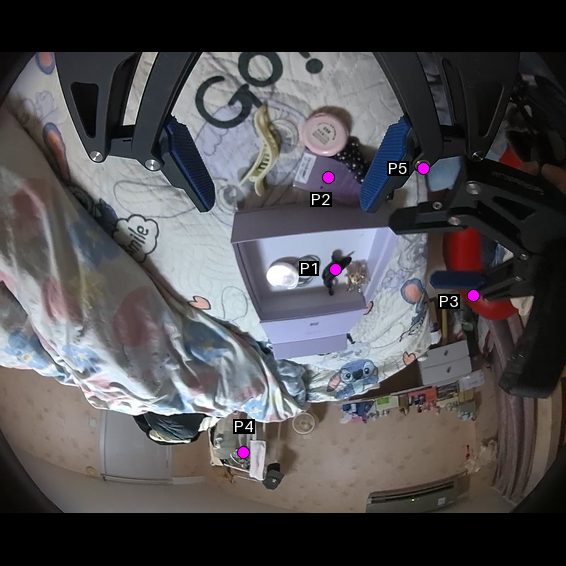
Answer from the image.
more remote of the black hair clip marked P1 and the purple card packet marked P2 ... The black hair clip
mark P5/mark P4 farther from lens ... Mark P4
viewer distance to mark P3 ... 64.8cm
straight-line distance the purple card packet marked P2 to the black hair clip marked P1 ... 16.9cm
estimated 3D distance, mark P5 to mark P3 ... 93.2cm
